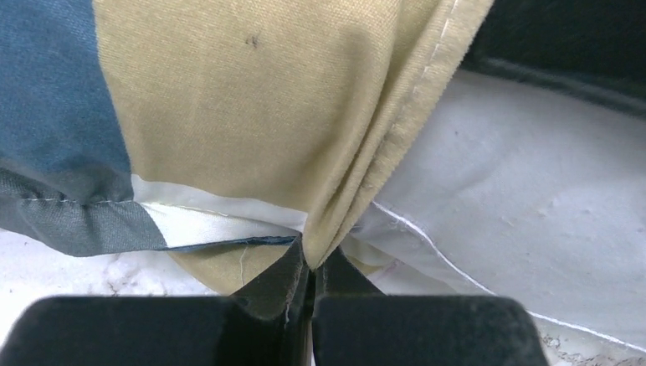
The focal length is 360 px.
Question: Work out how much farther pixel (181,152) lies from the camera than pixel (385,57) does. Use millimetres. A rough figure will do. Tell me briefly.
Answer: Close to 28 millimeters.

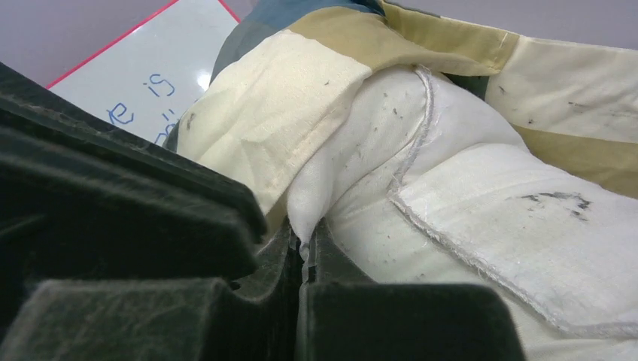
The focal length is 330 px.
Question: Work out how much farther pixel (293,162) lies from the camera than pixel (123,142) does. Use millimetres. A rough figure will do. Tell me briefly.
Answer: Close to 56 millimeters.

